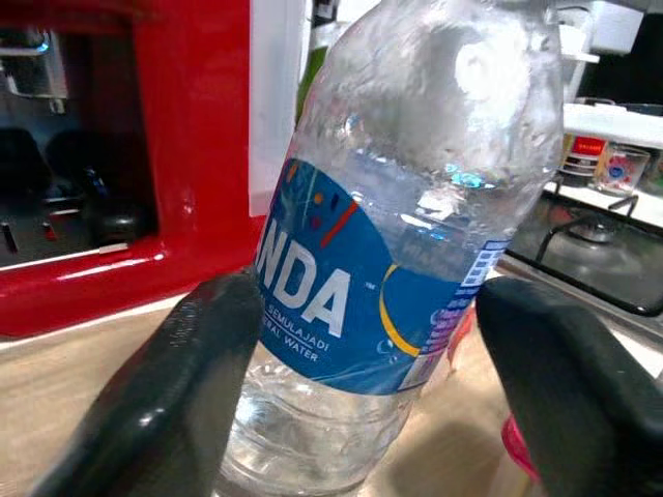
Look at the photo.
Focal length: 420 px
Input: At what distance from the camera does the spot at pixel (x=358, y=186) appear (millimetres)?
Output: Approximately 89 millimetres.
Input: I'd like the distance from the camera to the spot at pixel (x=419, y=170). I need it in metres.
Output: Approximately 0.088 metres.
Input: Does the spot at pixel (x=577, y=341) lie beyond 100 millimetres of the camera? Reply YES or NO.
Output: NO.
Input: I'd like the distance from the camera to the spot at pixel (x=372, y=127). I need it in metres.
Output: Approximately 0.090 metres.
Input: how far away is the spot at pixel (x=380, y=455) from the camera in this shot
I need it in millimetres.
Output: Approximately 132 millimetres.
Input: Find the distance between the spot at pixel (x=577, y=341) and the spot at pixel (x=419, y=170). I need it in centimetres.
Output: Approximately 4.3 centimetres.
